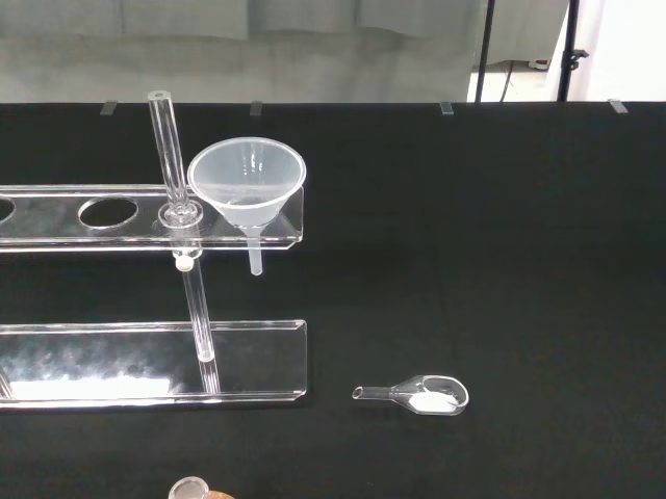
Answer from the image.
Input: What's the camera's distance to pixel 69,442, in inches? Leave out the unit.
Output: 22.2
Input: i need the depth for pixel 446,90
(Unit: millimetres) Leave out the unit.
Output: 1476
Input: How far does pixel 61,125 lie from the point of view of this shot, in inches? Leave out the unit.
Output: 38.7
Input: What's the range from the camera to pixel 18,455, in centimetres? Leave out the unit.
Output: 55.3
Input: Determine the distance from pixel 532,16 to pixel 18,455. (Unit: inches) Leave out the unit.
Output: 99.2
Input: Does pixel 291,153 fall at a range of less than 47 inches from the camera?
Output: yes
